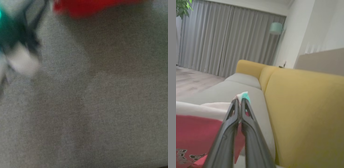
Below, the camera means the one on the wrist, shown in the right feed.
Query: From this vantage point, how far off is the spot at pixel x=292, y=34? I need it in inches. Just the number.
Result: 89.2
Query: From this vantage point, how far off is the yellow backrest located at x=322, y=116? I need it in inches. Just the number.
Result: 17.0
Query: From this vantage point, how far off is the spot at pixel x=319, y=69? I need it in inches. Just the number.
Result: 44.3
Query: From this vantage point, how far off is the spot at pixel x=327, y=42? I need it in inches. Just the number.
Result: 61.4
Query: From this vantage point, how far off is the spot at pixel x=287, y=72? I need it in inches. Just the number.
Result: 39.0
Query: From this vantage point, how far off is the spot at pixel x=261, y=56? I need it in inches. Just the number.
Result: 139.4
